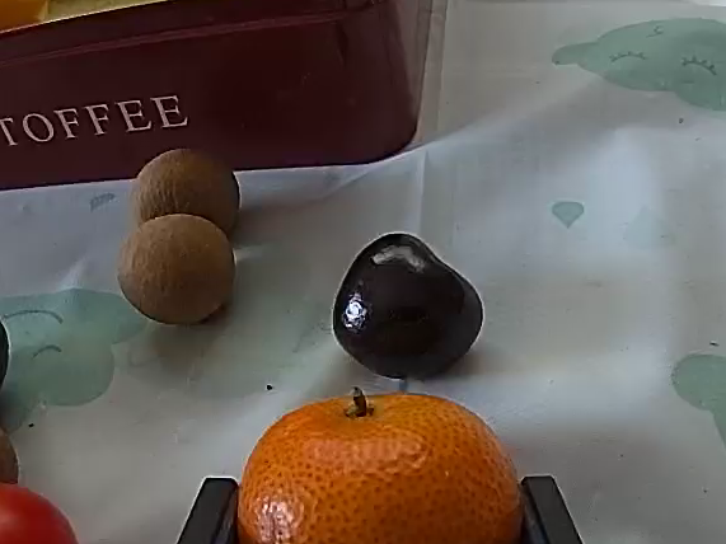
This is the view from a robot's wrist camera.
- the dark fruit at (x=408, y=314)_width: 3 cm
